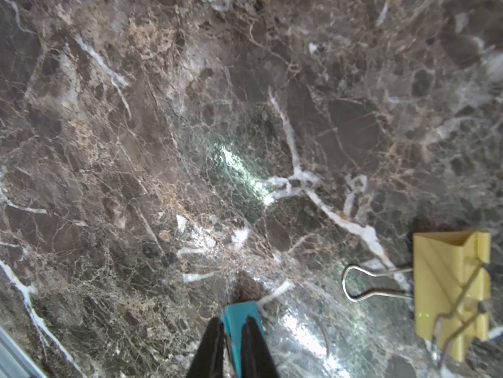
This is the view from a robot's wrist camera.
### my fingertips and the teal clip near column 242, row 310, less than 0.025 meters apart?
no

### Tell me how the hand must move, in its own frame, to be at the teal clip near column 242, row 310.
right by 0.006 meters / down by 0.031 meters / forward by 0.033 meters

